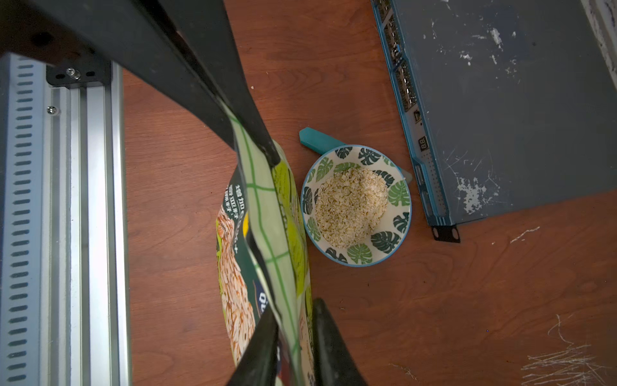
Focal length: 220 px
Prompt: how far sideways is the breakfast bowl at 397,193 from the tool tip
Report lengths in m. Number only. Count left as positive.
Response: -0.116

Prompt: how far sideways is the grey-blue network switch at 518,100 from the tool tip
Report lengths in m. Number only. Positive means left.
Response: -0.290

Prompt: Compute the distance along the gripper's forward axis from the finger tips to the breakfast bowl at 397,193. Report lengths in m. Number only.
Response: 0.166

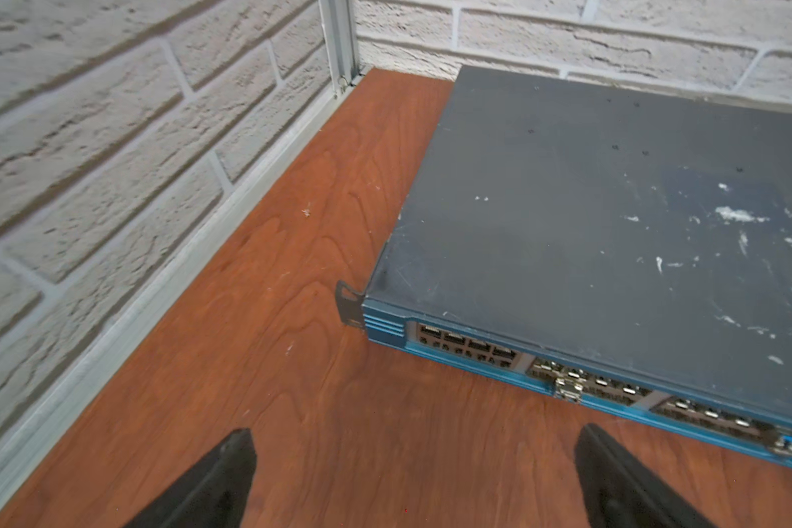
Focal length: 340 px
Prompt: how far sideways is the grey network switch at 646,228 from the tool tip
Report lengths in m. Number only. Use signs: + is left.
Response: -0.152

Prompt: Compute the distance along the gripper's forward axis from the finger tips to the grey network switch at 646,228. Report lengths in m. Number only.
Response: 0.142

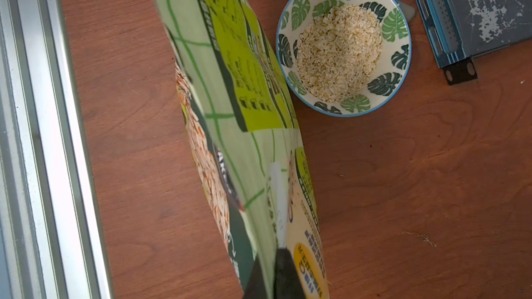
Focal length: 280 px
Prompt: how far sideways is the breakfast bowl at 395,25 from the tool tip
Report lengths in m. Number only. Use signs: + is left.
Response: -0.111

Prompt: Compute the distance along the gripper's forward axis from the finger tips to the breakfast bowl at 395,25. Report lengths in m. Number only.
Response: 0.212

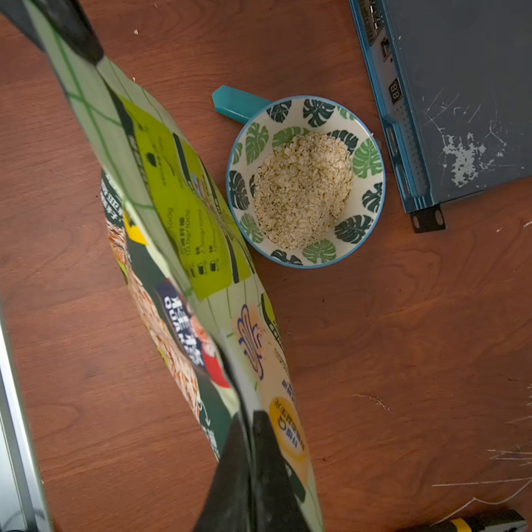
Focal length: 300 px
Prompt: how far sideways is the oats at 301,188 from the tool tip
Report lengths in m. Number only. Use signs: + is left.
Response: -0.040

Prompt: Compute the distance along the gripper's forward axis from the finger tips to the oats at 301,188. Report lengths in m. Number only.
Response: 0.207

